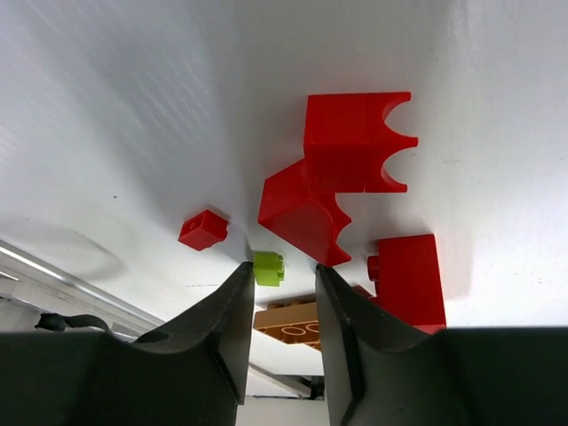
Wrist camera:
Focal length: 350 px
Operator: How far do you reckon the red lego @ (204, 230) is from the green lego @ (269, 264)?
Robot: about 0.035 meters
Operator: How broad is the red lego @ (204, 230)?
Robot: about 0.015 meters
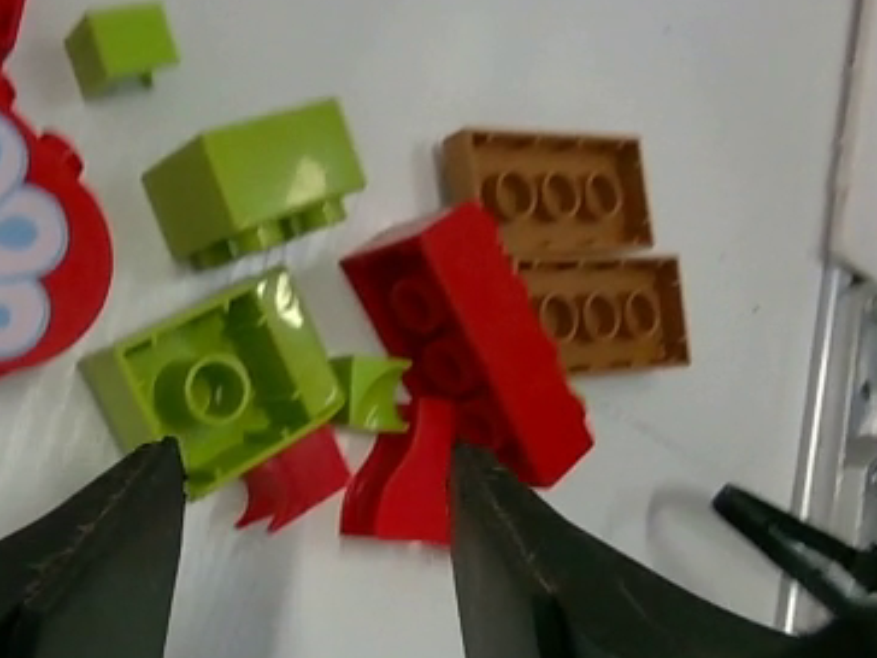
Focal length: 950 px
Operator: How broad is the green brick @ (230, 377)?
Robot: about 0.043 meters
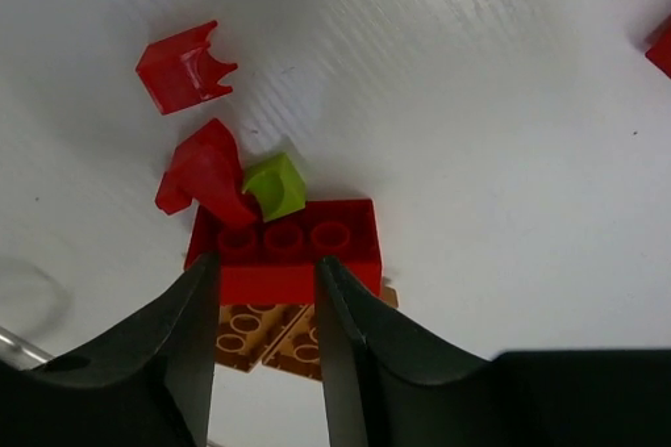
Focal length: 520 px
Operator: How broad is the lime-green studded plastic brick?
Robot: about 0.016 meters
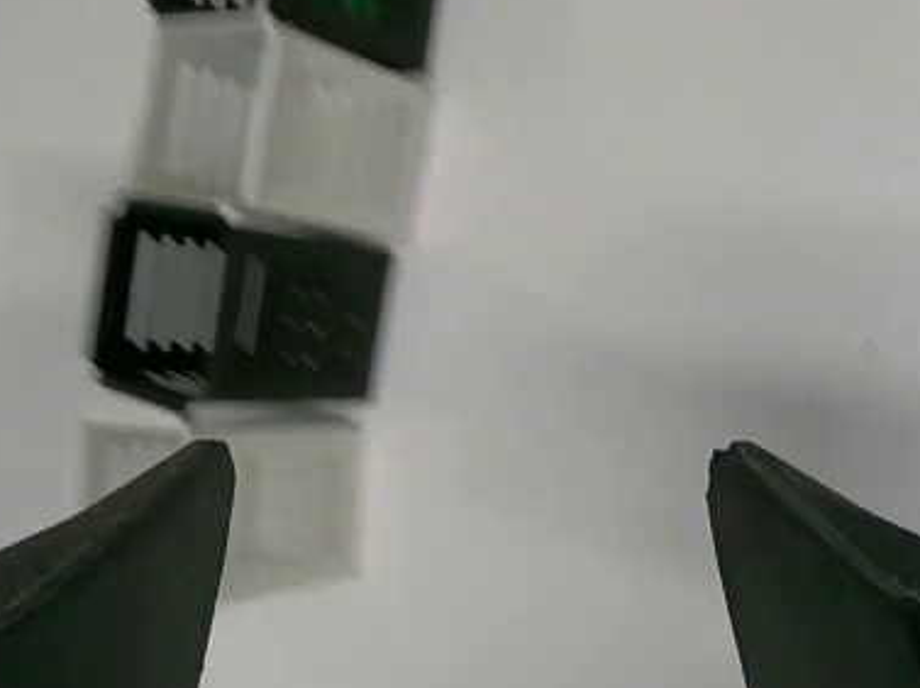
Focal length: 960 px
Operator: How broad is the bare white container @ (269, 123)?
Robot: about 0.074 meters
